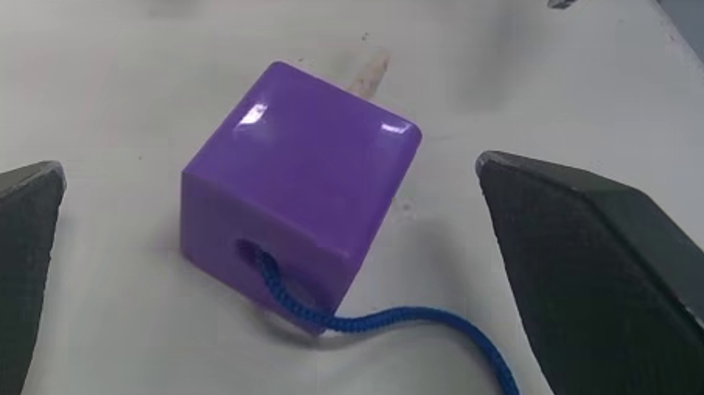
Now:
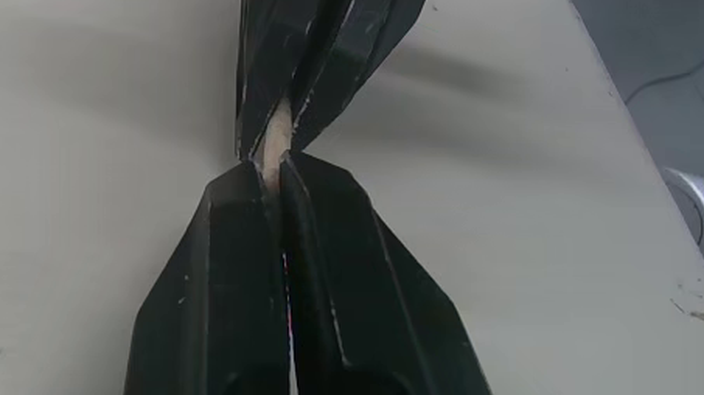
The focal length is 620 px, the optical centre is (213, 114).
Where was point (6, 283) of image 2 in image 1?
[61, 388]
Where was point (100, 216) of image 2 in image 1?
[147, 290]
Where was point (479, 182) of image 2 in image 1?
hidden
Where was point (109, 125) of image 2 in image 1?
[136, 182]
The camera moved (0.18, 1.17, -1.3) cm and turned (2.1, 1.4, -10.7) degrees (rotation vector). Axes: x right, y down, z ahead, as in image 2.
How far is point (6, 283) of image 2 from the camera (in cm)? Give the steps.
Match in image 1: (61, 388)
Lens distortion: small
Without the rotation = (61, 388) rotated by (-2.1, -1.4, 10.7) degrees = (-9, 382)
Shift in y = 382 - 283 = 99 px
Pixels from centre = 382 - 114 = 268 px
Depth = (focal length × move down - pixels from centre × move ahead) / shift = (620 × 1.17 - 268 × (-1.3)) / 99 = (725.4 - (-348.4)) / 99 = 1073.8 / 99 = 10.8 cm
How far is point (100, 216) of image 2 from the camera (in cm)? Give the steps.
Match in image 1: (147, 290)
Lens distortion: small
Without the rotation = (147, 290) rotated by (-2.1, -1.4, 10.7) degrees = (97, 298)
Shift in y = 298 - 216 = 82 px
Pixels from centre = 298 - 114 = 184 px
Depth = (focal length × move down - pixels from centre × move ahead) / shift = (620 × 1.17 - 184 × (-1.3)) / 82 = (725.4 - (-239.2)) / 82 = 964.6 / 82 = 11.8 cm
